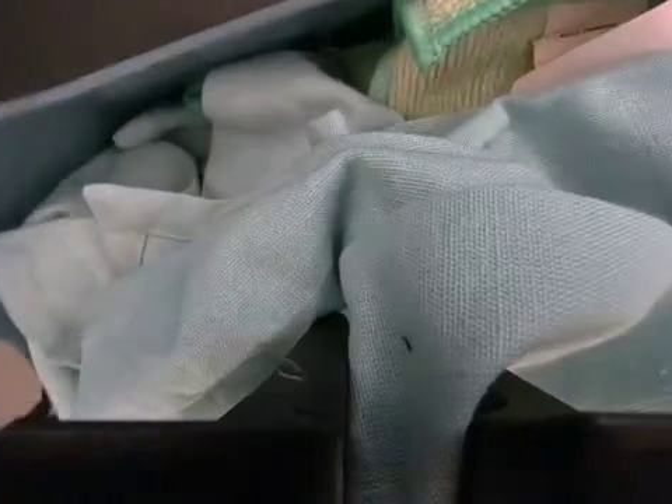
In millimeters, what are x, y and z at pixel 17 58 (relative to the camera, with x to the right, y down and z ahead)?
(-135, -82, 191)

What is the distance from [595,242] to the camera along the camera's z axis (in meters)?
0.082

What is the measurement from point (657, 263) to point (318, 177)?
70mm

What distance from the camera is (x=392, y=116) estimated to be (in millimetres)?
136

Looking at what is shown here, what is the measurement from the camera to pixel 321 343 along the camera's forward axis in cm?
8.2

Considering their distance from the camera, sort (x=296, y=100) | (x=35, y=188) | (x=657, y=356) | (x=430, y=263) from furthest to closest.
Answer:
1. (x=35, y=188)
2. (x=296, y=100)
3. (x=657, y=356)
4. (x=430, y=263)

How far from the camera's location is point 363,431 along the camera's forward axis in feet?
0.248

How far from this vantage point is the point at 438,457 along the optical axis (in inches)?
2.81

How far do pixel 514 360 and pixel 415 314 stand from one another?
0.058ft

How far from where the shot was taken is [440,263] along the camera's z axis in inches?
3.05

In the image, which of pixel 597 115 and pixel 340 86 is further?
pixel 340 86

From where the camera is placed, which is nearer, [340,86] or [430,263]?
[430,263]

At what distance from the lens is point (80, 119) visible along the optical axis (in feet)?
0.477

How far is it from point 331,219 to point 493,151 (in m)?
0.045

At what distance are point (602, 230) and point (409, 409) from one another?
4.9 cm

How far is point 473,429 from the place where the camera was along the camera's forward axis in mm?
59

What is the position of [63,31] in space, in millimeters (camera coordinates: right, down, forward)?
(-111, -90, 184)

